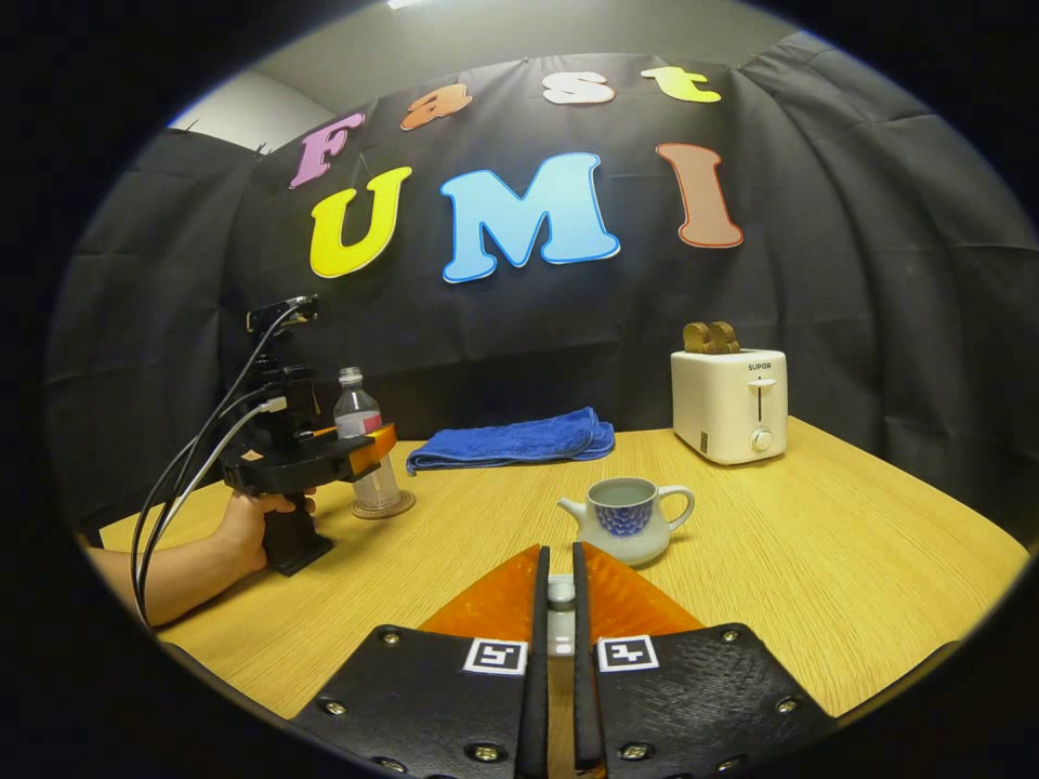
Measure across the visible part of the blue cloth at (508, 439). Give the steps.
Actual span ≈ 35.0 cm
Opposite edges: (419, 447), (613, 431)
Span in pixels = √((613 - 419)² + (447 - 431)²) = 195 px
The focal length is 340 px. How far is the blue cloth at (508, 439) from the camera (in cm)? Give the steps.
Depth = focal length × actual span / span in pixels = 340 × 35.0 / 195 = 61.0 cm
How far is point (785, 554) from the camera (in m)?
0.214
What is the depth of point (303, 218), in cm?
62.6
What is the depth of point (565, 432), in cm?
59.6
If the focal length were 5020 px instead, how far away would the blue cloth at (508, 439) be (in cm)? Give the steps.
Depth = focal length × actual span / span in pixels = 5020 × 35.0 / 195 = 901.0 cm
